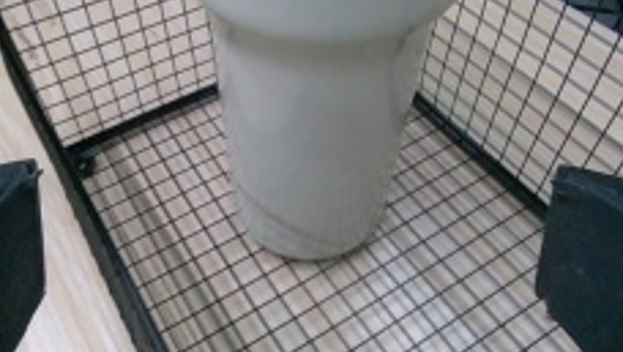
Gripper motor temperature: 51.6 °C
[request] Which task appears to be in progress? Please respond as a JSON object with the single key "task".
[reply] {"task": "placing a pale cup-like object into a wire mesh basket or picking it up from there"}
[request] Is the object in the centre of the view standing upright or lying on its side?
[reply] Standing upright
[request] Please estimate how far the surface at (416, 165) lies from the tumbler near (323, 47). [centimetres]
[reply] Around 17.2 cm, point to point.
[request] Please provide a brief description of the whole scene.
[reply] A pale, smooth, cup-like object that narrows towards its base is seen inside a black wire mesh basket. Light wood-toned surfaces are visible through and beyond the mesh. Dark gripper fingers appear at the left and right edges of the view.
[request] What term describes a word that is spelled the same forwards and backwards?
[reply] Such a word is called a palindrome.
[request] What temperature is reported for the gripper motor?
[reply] The gripper motor temperature is reported as 51.6 °C.
